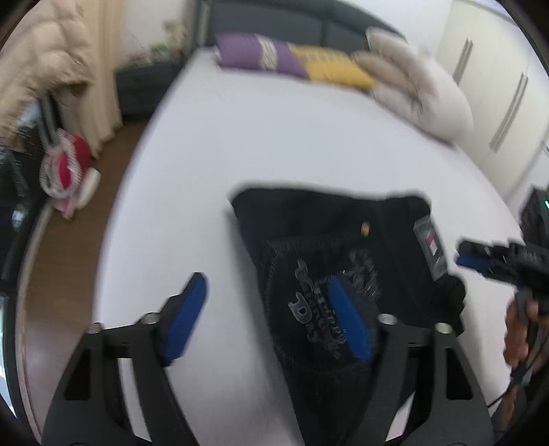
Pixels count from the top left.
what is distance of the surface at <248, 62> to the camera
Use m. Round it. Number only.

0.62

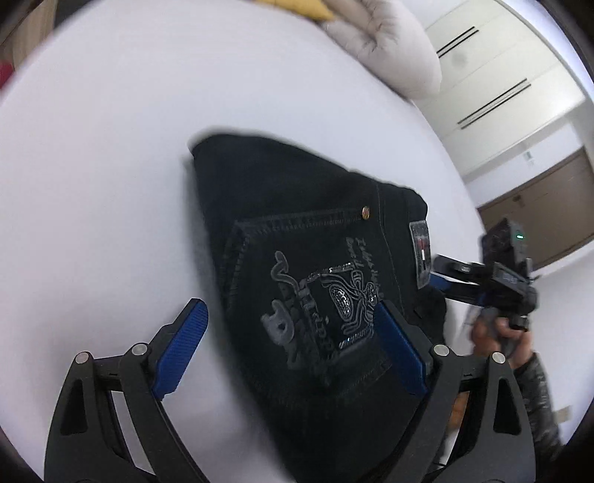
what is distance of the surface at <321, 73> to the camera
Use m. Round it. Number only.

0.32

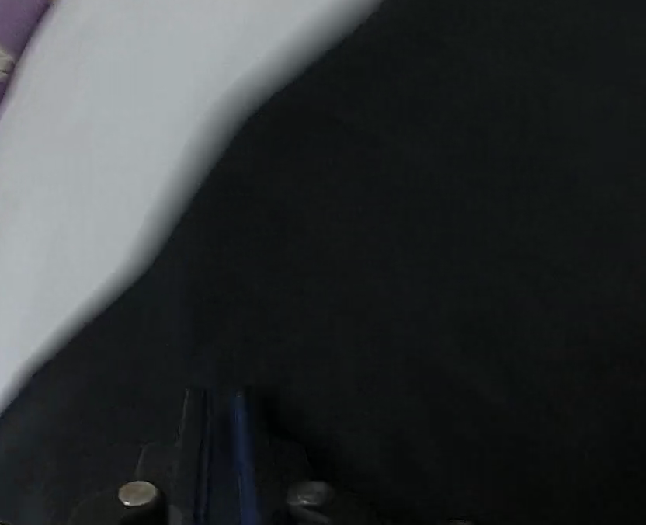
what is distance of the surface at <182, 81> to the camera
Use m. Round it. Number only.

0.25

